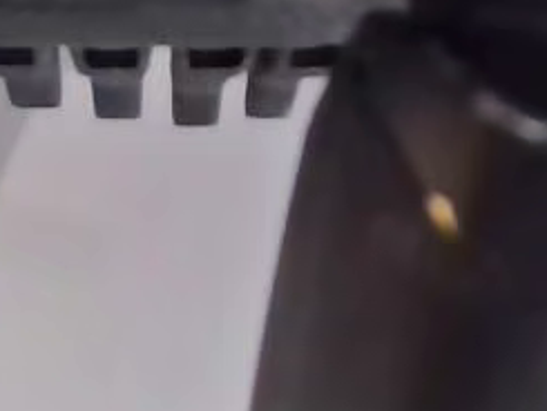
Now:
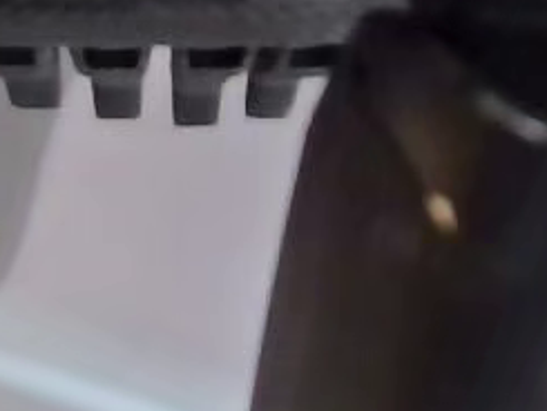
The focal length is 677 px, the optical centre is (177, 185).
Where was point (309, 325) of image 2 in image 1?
on the gripper
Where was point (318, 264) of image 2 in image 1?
on the gripper
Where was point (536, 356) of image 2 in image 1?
on the gripper
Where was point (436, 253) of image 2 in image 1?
on the gripper
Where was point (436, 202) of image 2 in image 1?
on the gripper
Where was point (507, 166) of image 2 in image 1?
on the gripper
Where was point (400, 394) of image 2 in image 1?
on the gripper
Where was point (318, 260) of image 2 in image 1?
on the gripper
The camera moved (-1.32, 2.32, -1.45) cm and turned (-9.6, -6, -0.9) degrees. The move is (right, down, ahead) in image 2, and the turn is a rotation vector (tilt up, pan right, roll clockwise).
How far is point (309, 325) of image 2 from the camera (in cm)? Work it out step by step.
In image 1: it moves with the camera, so can't triangulate
Depth by eye ≈ 6.3 cm
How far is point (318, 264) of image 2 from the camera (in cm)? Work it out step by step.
In image 1: it moves with the camera, so can't triangulate
Depth by eye ≈ 6.2 cm
